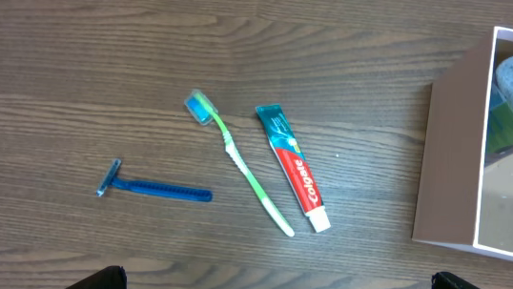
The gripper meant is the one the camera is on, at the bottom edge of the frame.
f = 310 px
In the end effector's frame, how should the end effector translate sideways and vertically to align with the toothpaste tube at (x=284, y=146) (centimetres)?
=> 0.5 right; 4.5 down
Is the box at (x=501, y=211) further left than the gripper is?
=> No
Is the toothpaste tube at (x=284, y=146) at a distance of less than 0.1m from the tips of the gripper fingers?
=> No
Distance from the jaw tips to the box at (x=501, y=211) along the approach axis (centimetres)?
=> 20.7
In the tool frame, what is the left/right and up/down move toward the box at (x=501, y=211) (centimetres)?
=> 23.7 right; 11.0 down
